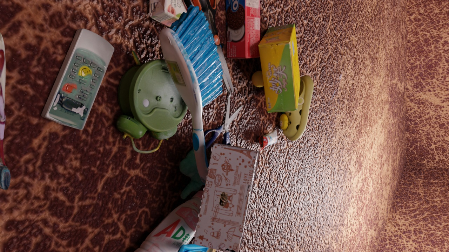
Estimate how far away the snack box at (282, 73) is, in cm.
76.6
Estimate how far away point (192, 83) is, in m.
0.52
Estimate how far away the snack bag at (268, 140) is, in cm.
87.4
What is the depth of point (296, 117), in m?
0.88
